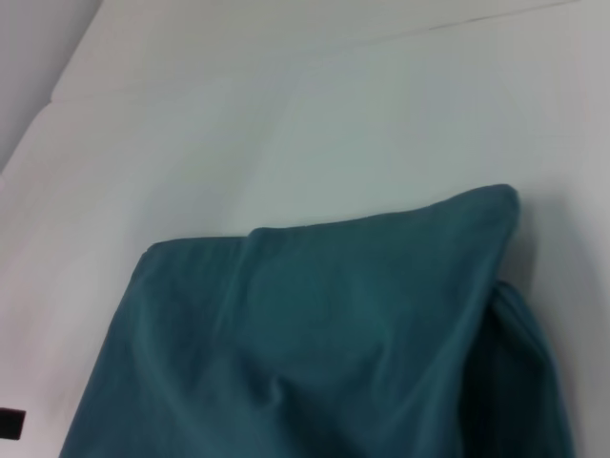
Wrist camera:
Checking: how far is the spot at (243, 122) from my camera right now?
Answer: 45.6 cm
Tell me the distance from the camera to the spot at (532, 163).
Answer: 28.7 cm
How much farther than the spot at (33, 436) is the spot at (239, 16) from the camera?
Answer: 12.0 cm
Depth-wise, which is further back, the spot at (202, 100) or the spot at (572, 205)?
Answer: the spot at (202, 100)
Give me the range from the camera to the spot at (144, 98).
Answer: 58.9 cm
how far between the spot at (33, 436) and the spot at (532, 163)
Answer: 38.3 cm
